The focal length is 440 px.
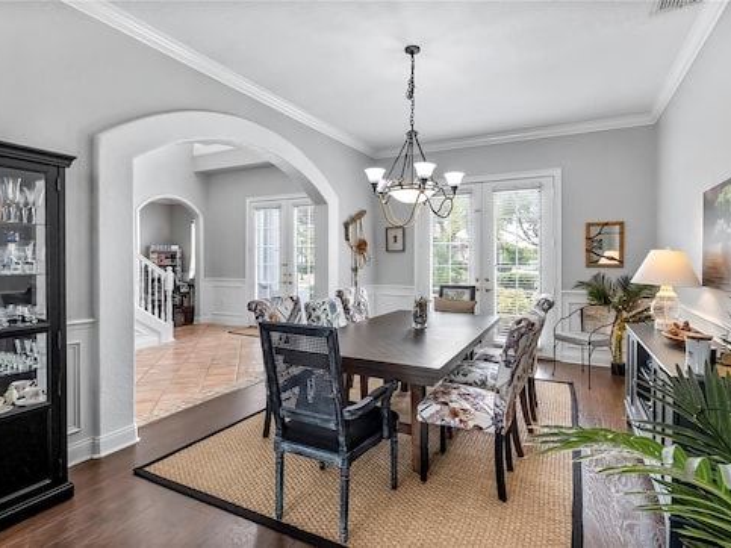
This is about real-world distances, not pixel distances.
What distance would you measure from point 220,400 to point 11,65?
278cm

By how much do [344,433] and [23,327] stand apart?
167 cm

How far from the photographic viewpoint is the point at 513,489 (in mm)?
2386

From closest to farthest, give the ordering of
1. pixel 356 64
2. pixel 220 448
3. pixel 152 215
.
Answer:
pixel 220 448, pixel 356 64, pixel 152 215

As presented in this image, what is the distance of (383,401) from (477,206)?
13.0ft

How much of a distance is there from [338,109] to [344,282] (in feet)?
6.98

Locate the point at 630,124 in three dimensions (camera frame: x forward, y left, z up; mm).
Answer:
(4814, -2960, 1663)

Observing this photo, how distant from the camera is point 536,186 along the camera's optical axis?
210 inches

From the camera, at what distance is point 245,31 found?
3.08 metres

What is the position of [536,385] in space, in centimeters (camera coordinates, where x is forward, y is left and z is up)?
(434, -172, -111)

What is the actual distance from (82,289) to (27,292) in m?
0.44

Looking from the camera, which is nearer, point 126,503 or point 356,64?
point 126,503

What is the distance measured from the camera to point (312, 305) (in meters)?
3.59

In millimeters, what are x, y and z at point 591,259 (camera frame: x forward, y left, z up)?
(5073, -2650, 168)

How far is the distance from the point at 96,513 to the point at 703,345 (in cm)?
291

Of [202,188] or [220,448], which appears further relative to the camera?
[202,188]

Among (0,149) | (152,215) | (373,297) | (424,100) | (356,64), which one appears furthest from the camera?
(152,215)

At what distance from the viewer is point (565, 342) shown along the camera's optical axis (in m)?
4.91

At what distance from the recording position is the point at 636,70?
11.8 feet

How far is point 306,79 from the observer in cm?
387

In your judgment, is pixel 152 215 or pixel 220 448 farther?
pixel 152 215

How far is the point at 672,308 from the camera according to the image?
2.93m

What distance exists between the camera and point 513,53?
3322mm
